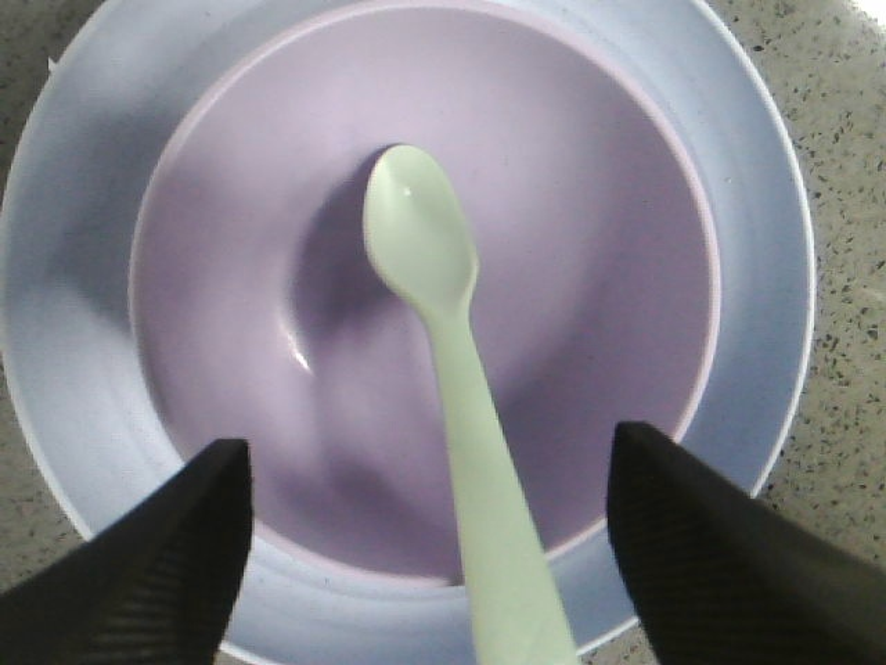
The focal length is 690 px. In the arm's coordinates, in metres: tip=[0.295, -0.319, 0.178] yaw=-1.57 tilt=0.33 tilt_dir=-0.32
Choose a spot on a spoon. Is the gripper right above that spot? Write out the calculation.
Spoon: pixel (420, 245)
Going straight down, the gripper lands at: (390, 386)
Offset right in the picture ~ 0.006 m
Offset up in the picture ~ 0.042 m
Picture right, in the arm's axes = (cos(yaw), sin(yaw)) = (cos(-1.57), sin(-1.57)) = (0.001, -1.000)
Picture up, in the arm's axes = (-sin(yaw), cos(yaw)) = (1.000, 0.001)
Move = offset right * picture right + offset up * picture up = 0.006 * (0.001, -1.000) + 0.042 * (1.000, 0.001) = (0.042, -0.006) m
New position = tip + move = (0.295, -0.319) + (0.042, -0.006) = (0.337, -0.325) m
Length of the move = sqrt(0.042**2 + (-0.006)**2) = 0.042 m
Lined up (within 0.02 m)? 0.042 >= 0.02, so no
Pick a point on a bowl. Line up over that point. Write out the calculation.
Bowl: pixel (256, 331)
Going straight down, the gripper lands at: (390, 386)
Offset right in the picture ~ -0.038 m
Offset up in the picture ~ 0.018 m
Picture right, in the arm's axes = (cos(yaw), sin(yaw)) = (cos(-1.57), sin(-1.57)) = (0.001, -1.000)
Picture up, in the arm's axes = (-sin(yaw), cos(yaw)) = (1.000, 0.001)
Move = offset right * picture right + offset up * picture up = -0.038 * (0.001, -1.000) + 0.018 * (1.000, 0.001) = (0.018, 0.038) m
New position = tip + move = (0.295, -0.319) + (0.018, 0.038) = (0.313, -0.281) m
Length of the move = sqrt(0.018**2 + 0.038**2) = 0.042 m
Lined up already (within 0.02 m)? 0.042 >= 0.02, so no
